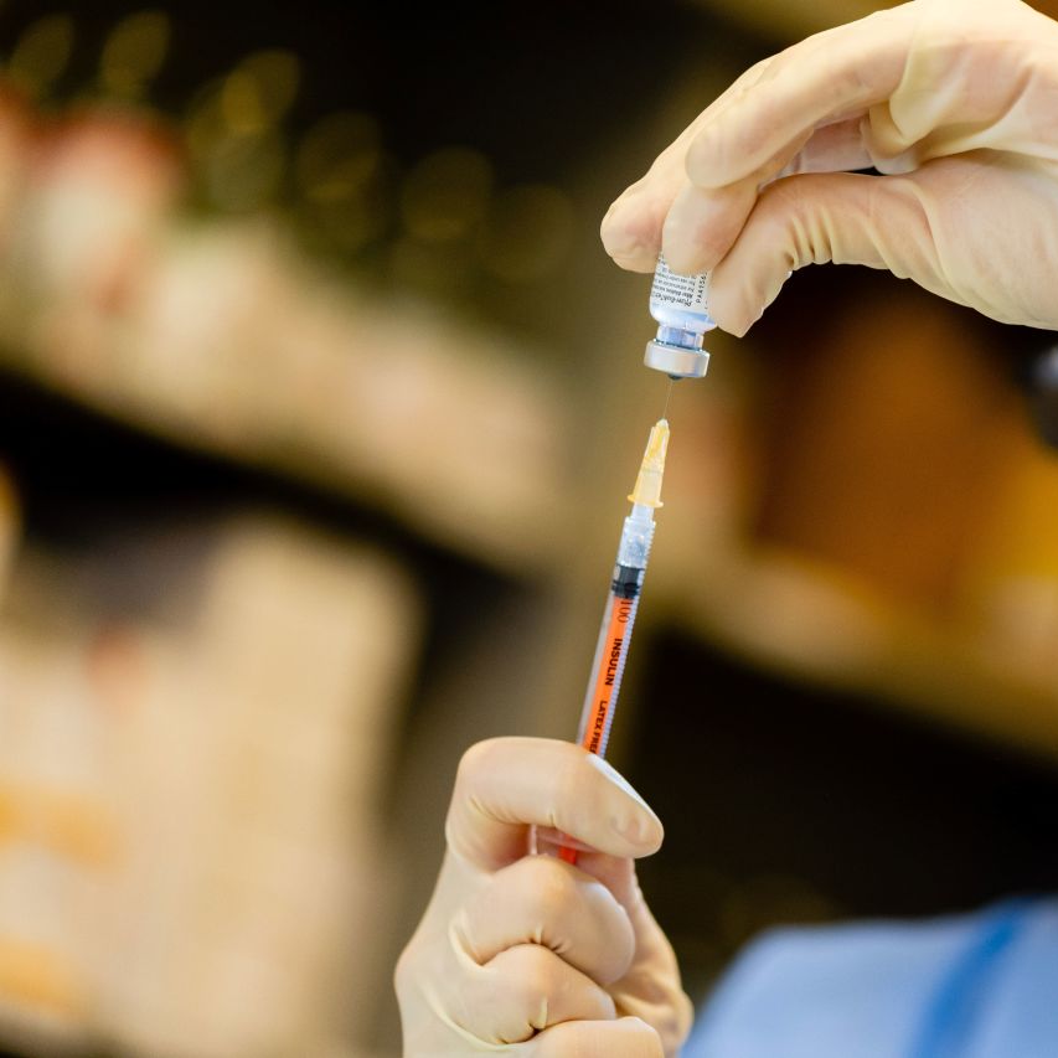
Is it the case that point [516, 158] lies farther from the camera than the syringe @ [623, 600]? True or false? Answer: True
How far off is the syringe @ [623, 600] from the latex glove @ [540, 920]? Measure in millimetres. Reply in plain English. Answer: That's roughly 69 millimeters.
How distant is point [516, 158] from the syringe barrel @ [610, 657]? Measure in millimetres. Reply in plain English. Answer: Around 449 millimeters, point to point.
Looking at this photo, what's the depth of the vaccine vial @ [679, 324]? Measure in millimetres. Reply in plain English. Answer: Roughly 467 millimeters from the viewpoint.
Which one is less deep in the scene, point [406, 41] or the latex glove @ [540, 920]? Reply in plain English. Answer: I'd say the latex glove @ [540, 920].
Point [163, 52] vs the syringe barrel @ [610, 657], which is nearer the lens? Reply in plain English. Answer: The syringe barrel @ [610, 657], it seems.
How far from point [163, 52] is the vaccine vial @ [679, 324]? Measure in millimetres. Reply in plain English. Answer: ~429 millimeters
